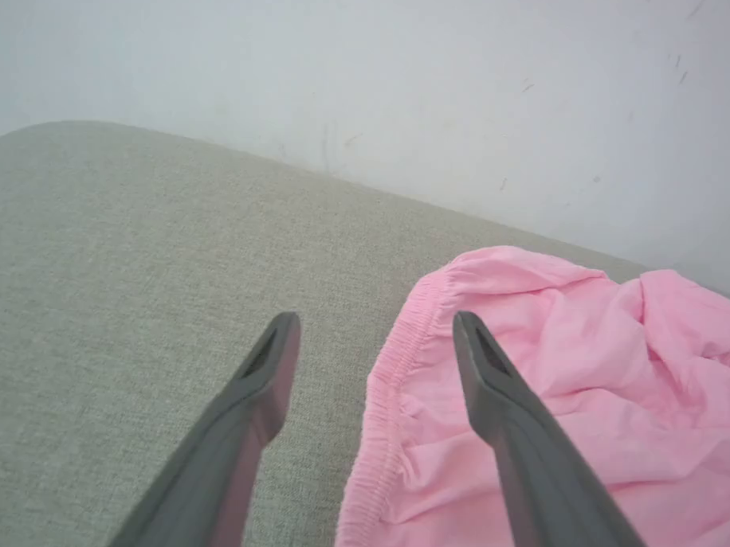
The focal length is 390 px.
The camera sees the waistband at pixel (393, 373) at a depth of 20cm.
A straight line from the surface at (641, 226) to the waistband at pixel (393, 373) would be 58cm long.
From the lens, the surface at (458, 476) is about 16cm away.
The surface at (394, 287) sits 28cm from the camera.
